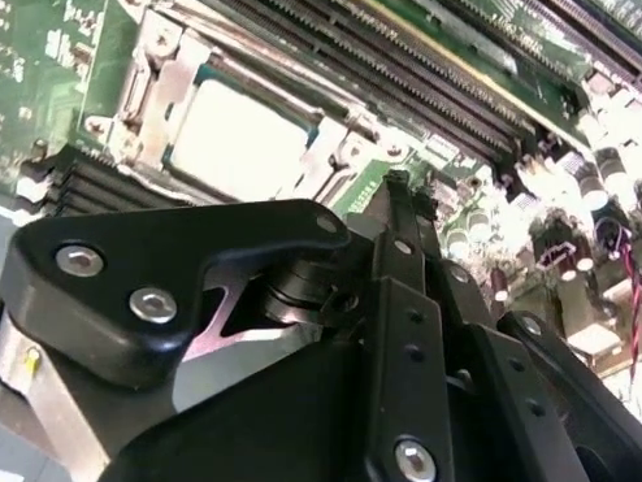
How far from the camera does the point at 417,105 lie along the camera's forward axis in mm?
163

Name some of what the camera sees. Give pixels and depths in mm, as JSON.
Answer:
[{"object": "cpu", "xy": [238, 140], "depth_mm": 179}]

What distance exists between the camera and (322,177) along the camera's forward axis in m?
0.187

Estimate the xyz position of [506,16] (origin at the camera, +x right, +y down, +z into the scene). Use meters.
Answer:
(0.052, -0.063, 0.141)

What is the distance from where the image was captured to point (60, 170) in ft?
0.664

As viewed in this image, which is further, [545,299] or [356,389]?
[545,299]

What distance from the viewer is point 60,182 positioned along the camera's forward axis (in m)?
0.207

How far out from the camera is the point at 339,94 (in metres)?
0.166

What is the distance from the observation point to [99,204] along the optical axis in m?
0.221

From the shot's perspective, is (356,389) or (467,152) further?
(467,152)

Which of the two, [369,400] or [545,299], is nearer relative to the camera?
[369,400]

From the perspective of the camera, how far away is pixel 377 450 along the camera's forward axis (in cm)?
6.1

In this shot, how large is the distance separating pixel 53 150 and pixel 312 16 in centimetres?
12.1

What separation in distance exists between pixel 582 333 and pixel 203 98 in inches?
6.40

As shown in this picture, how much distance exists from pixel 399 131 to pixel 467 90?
0.087ft

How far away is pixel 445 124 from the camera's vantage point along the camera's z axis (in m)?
0.165

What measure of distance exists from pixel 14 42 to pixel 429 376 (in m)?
0.175

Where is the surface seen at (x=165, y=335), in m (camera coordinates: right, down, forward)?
(-0.021, 0.013, 0.071)
